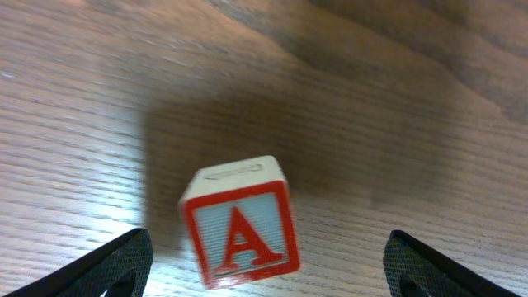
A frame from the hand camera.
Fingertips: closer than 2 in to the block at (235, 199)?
Yes.

